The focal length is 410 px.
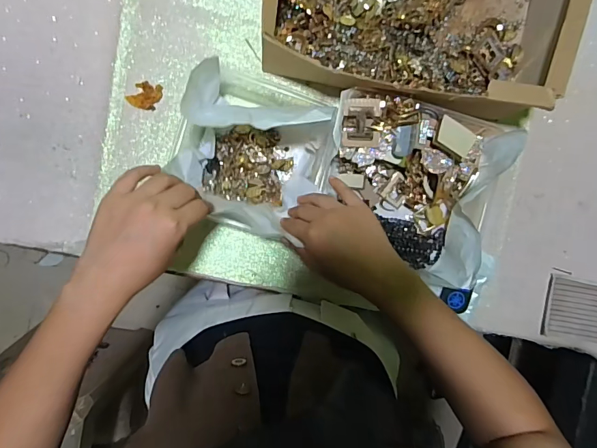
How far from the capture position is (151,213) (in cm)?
32.7

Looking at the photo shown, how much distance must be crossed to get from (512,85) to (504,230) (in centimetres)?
19.8

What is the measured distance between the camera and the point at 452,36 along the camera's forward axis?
510 millimetres

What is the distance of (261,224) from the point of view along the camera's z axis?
16.40 inches

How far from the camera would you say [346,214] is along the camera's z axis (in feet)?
1.267

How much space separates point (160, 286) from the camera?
110.9 cm

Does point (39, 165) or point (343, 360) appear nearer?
point (343, 360)

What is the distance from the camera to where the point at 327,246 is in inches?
14.84

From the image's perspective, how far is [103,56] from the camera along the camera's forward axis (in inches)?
19.20

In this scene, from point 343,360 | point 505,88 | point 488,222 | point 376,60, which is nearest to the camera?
point 343,360

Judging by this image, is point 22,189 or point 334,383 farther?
point 22,189

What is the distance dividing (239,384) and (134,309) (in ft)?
2.993

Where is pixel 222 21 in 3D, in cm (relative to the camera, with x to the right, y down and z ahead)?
(-9.4, -24.9, 49.6)

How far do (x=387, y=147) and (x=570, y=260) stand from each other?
0.994 ft

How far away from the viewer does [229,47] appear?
0.496 metres

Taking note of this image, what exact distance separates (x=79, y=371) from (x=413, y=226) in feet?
1.290

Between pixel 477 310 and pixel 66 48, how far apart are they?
0.609 meters

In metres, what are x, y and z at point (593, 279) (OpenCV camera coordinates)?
(0.385, 0.073, 0.530)

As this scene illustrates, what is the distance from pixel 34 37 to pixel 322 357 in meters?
0.494

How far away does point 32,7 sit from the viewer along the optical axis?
1.559 feet

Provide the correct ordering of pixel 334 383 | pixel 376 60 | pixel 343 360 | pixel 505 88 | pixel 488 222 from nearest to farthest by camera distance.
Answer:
pixel 334 383 → pixel 343 360 → pixel 505 88 → pixel 376 60 → pixel 488 222

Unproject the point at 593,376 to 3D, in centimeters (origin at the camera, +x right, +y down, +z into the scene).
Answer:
(49.0, 25.2, 67.6)

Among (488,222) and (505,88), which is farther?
(488,222)
